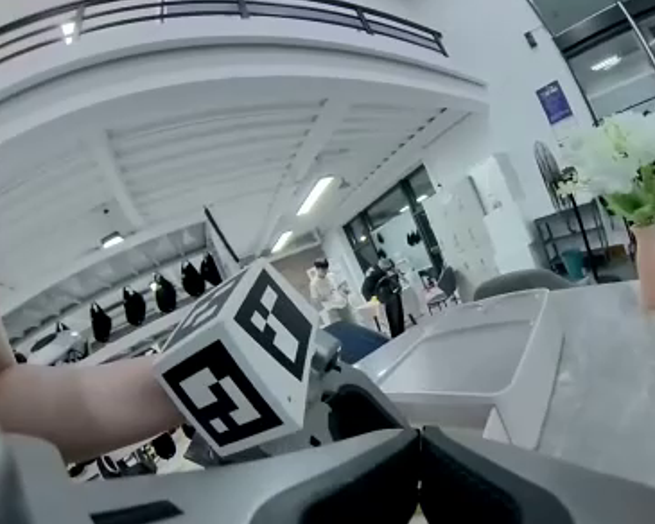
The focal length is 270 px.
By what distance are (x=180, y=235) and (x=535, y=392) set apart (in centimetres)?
178.6

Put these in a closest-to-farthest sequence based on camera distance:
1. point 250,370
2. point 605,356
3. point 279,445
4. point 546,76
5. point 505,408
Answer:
1. point 250,370
2. point 279,445
3. point 505,408
4. point 605,356
5. point 546,76

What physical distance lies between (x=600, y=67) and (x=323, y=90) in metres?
3.028

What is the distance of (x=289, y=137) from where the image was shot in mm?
3110

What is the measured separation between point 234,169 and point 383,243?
298.8 centimetres

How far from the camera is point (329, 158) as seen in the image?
13.091 ft

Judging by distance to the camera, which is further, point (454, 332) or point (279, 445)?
point (454, 332)

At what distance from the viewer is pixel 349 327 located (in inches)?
42.15

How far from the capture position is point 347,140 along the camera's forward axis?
12.044 ft

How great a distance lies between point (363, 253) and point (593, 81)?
4.436 metres

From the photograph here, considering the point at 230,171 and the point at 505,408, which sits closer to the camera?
the point at 505,408

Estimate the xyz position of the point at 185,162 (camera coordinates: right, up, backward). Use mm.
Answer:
(-1444, 981, -2729)

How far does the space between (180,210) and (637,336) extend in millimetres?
4127

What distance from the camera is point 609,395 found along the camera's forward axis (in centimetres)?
15.8

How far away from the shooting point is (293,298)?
186mm

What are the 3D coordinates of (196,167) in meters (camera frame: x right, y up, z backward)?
(-1.404, 0.979, -2.903)

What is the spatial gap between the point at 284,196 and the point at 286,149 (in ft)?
3.083

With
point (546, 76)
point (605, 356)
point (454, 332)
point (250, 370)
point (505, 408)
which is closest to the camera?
point (250, 370)

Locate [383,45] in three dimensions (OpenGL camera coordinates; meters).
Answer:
(0.350, 1.954, -2.127)

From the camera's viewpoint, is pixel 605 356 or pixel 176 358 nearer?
pixel 176 358

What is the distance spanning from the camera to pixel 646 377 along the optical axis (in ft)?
0.446

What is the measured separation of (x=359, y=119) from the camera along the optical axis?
10.624ft

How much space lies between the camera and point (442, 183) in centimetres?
397.2
